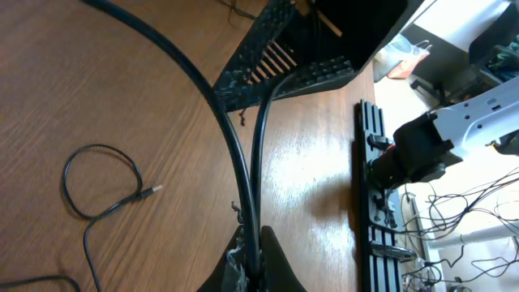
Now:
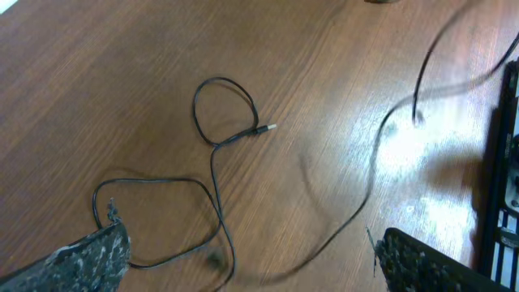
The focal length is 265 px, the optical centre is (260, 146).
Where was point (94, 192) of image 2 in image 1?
out of view
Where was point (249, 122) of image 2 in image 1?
[132, 186]
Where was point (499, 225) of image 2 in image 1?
[370, 240]
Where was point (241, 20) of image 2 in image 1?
[118, 84]
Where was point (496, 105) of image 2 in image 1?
[353, 139]
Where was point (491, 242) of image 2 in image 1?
[367, 256]
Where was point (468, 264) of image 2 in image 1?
[354, 281]
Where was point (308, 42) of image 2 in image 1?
[190, 100]
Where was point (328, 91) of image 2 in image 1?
[214, 144]
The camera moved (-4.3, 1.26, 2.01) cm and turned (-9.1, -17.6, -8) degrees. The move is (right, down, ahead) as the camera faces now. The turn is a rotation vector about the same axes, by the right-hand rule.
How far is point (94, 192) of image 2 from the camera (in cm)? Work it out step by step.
Same point in image 1: out of view, so can't triangulate
Depth by eye ≈ 31.0 cm
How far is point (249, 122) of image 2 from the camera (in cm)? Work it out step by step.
Same point in image 1: (132, 186)
Lens distortion: small
Corrected for the turn = (132, 186) rotated by (9.1, 17.6, 8) degrees = (221, 131)
Parallax in x = 221 − 249 = -28 px
Pixels from centre = 221 − 260 = -39 px
Depth = (focal length × move right − pixels from centre × move ahead) / parallax = (265 × (-4.3) − (-39) × 2.01) / (-28) = (-1139.5 − (-78.39)) / (-28) = -1061.11 / (-28) = 37.9 cm
